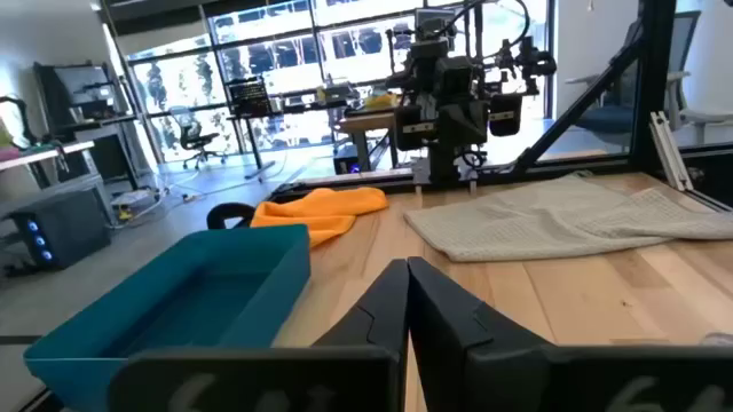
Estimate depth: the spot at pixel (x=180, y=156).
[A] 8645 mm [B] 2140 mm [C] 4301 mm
[C]
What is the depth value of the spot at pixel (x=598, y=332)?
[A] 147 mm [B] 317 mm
[B]
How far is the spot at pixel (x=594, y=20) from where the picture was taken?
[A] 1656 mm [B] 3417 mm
[B]
